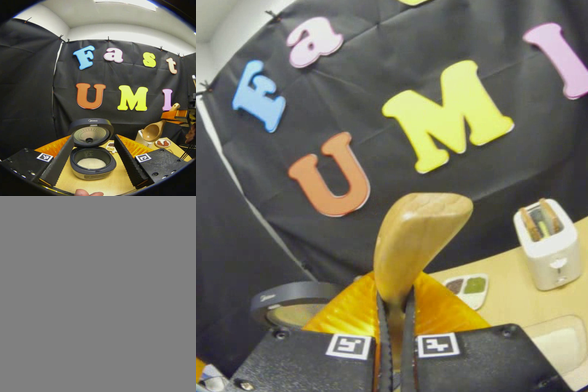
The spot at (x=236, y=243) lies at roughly 35.5 inches from the camera.
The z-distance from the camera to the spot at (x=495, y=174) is 28.0 inches.
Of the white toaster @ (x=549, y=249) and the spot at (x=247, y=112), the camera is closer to the white toaster @ (x=549, y=249).
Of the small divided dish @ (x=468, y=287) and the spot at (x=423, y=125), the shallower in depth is the small divided dish @ (x=468, y=287).
